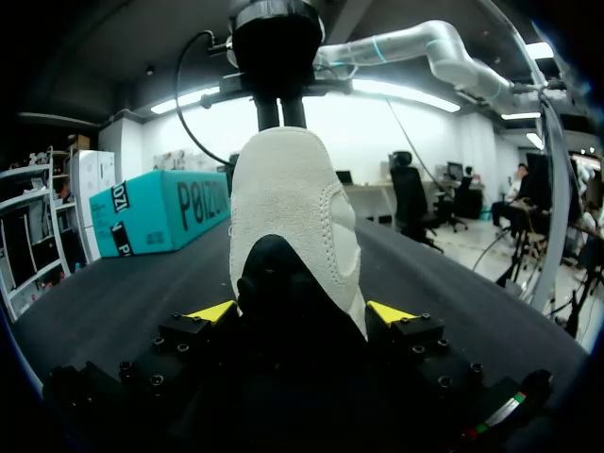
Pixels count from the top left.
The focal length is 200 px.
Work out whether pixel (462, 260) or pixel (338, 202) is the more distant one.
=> pixel (462, 260)
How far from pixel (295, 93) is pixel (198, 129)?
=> 3.50 meters
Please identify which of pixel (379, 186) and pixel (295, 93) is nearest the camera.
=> pixel (295, 93)
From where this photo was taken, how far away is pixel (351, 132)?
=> 3.01 meters
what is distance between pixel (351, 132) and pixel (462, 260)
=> 2.58 meters
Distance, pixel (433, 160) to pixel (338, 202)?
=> 4.42 meters
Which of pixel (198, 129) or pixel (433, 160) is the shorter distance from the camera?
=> pixel (198, 129)
